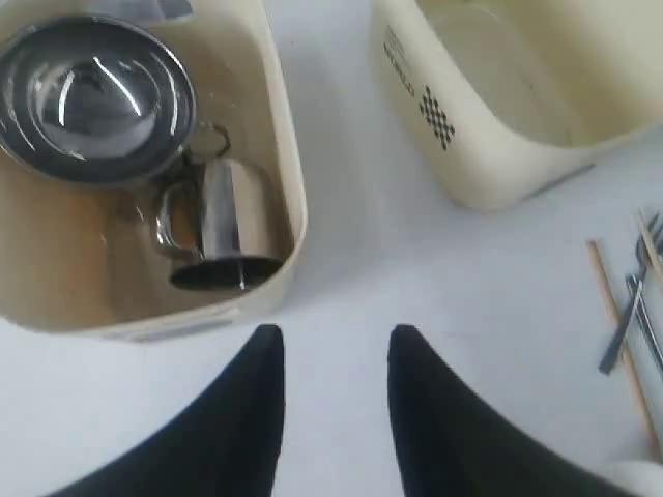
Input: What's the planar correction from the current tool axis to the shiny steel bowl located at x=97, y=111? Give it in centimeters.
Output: left by 14.5 cm, up by 2.7 cm
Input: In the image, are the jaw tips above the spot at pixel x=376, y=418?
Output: yes
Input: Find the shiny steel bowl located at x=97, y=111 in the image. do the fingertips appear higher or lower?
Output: lower
